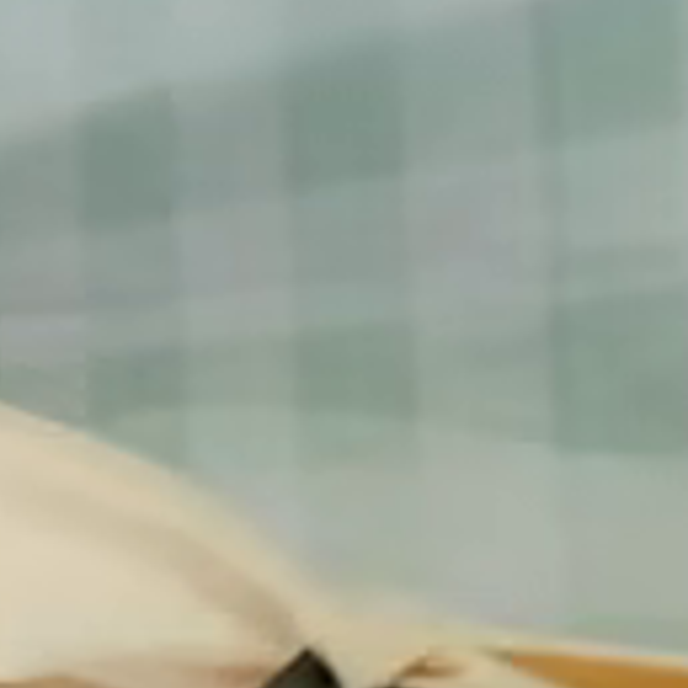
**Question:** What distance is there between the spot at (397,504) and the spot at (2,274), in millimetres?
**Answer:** Roughly 166 mm.

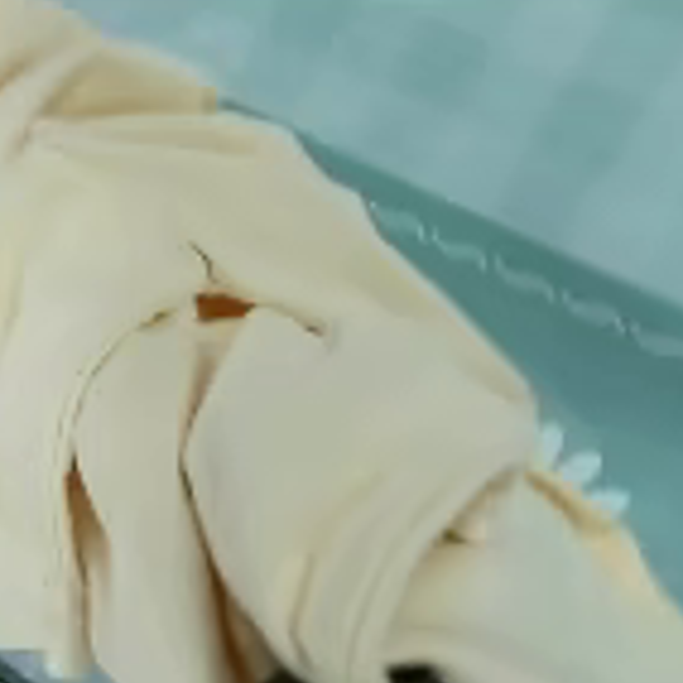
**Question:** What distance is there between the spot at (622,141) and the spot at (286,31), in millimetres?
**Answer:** Roughly 182 mm.

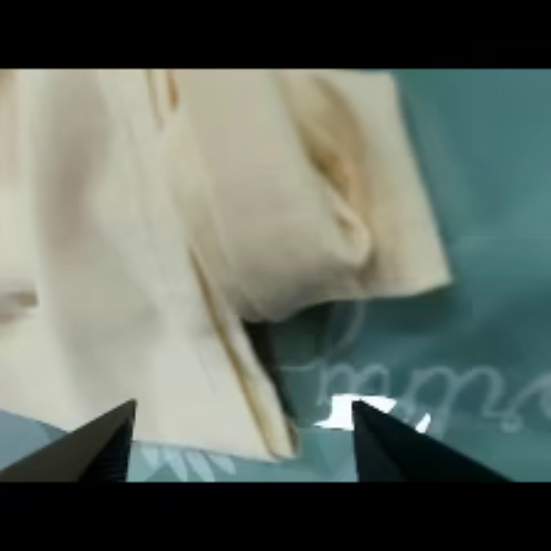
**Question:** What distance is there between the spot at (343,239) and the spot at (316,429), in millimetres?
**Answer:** Roughly 78 mm.

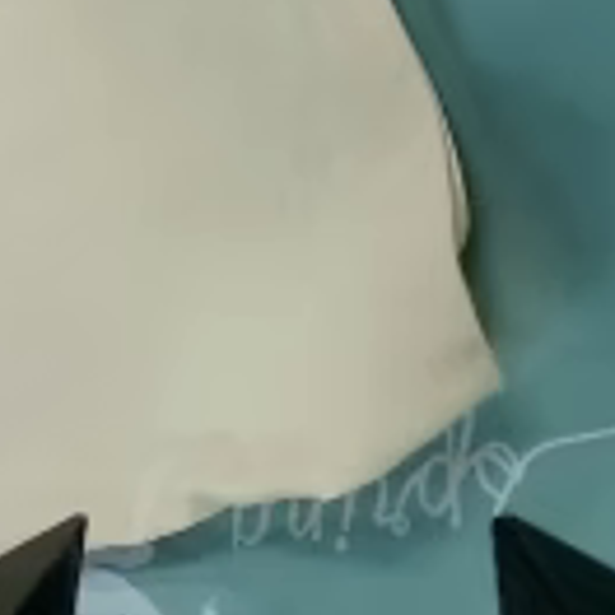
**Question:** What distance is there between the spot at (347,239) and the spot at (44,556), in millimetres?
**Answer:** Roughly 120 mm.

